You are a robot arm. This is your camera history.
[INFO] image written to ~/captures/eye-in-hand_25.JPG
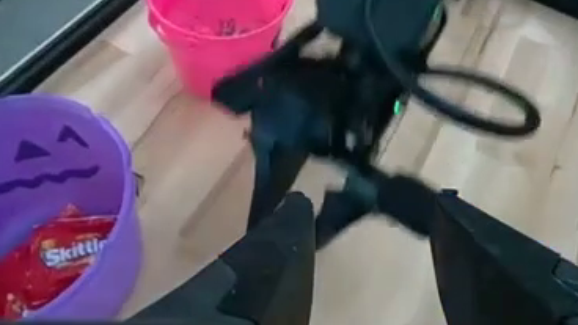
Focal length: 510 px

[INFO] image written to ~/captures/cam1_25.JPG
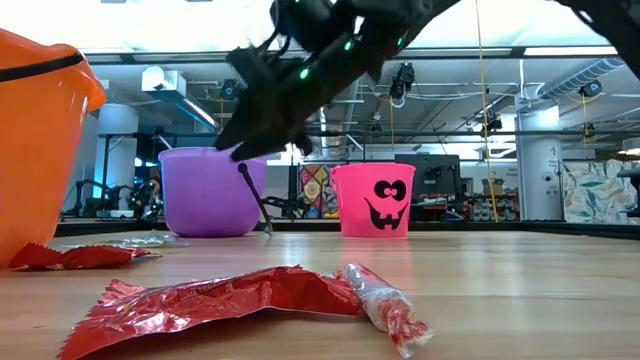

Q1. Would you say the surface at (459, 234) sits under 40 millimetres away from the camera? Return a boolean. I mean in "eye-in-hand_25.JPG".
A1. false

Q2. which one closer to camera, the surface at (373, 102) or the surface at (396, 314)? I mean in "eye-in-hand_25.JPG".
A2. the surface at (373, 102)

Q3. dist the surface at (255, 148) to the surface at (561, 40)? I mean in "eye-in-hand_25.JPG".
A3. 524 millimetres

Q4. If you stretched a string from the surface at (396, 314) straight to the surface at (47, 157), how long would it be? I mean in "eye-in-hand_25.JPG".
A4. 333 millimetres

